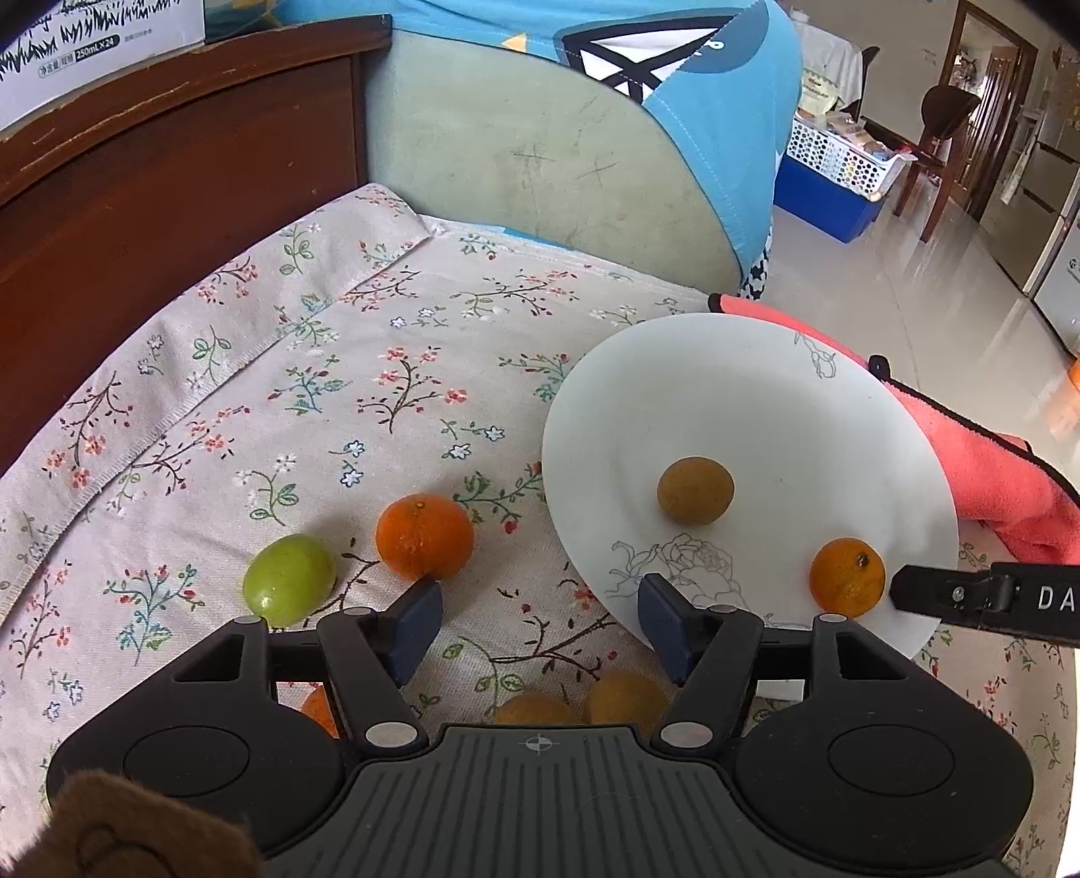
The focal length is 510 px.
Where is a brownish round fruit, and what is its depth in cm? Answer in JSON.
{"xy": [695, 492], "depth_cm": 18.1}
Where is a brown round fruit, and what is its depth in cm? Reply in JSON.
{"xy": [530, 708], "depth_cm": 13.2}
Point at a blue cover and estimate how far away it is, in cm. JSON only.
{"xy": [717, 74], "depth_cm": 22.2}
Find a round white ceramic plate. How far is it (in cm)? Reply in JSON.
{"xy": [819, 449], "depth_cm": 21.6}
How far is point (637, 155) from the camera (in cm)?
28.3
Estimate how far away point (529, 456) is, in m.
0.216
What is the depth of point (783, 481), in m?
0.206
